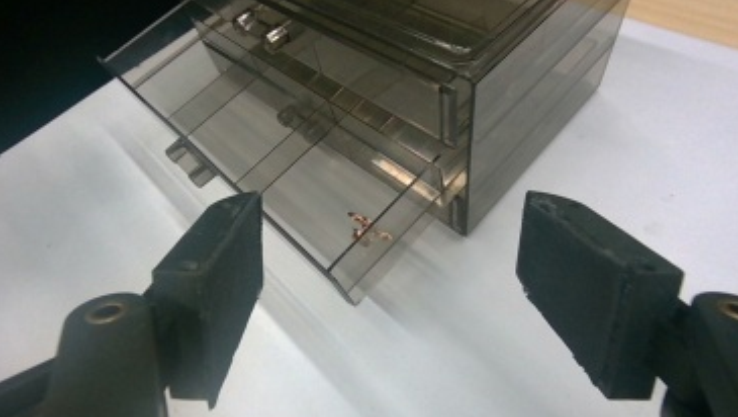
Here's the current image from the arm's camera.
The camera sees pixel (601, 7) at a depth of 19cm.
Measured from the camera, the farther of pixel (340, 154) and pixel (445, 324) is pixel (340, 154).
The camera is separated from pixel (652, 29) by 28cm.
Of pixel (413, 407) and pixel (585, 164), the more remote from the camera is pixel (585, 164).
